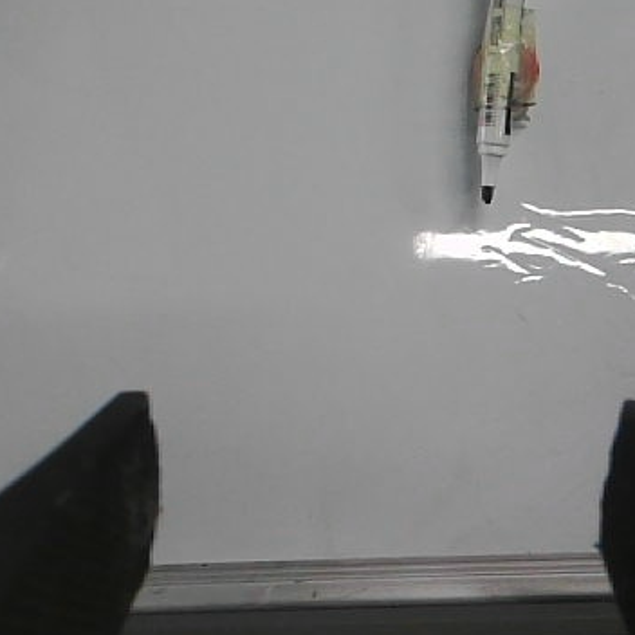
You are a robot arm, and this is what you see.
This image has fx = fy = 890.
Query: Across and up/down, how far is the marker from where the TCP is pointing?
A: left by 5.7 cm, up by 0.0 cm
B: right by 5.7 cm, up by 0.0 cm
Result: B
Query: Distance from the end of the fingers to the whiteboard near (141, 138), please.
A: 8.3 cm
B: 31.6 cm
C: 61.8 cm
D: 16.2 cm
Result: B
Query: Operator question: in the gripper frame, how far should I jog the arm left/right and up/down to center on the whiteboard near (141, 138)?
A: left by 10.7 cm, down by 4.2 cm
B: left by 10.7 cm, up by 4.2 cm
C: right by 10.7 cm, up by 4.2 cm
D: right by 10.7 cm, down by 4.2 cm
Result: A
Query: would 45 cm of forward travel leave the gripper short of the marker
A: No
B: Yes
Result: A
